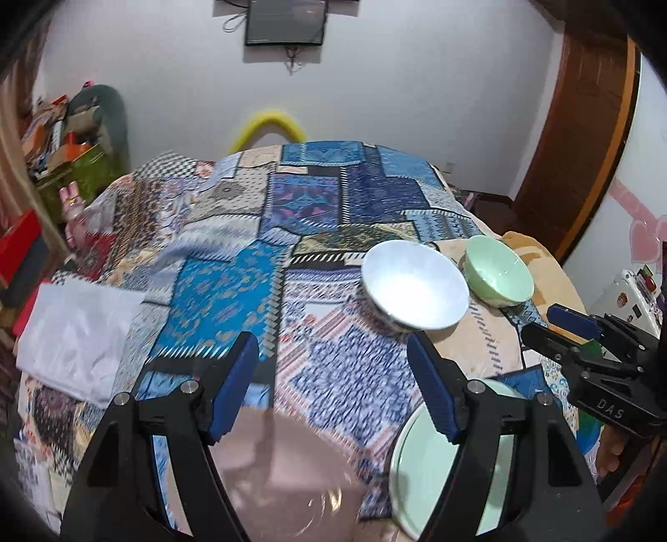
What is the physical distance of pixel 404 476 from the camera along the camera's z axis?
162 millimetres

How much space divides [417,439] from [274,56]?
152.8 cm

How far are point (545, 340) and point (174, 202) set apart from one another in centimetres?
88.3

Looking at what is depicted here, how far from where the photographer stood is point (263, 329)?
29.3cm

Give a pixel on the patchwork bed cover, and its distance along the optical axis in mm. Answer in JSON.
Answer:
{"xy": [317, 195], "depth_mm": 644}

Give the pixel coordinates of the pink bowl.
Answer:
[288,471]

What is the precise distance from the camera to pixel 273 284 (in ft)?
1.133

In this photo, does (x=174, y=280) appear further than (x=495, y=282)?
Yes

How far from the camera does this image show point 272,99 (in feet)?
3.755

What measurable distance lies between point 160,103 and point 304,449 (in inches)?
63.93

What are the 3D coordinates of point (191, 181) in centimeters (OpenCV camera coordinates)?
(-46.0, -28.3, 69.5)

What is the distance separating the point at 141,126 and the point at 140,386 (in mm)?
1522

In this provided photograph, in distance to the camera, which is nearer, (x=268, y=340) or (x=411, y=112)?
(x=268, y=340)

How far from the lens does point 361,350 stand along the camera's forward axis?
28.5cm

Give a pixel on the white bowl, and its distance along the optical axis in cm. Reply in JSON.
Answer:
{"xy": [414, 292], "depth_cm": 34.6}

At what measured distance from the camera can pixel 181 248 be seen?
0.449m

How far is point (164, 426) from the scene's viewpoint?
55 mm

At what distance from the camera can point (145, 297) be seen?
1.351ft

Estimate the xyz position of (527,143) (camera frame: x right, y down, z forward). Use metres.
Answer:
(1.693, -1.103, 1.566)

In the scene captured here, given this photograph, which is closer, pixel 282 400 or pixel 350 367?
pixel 282 400
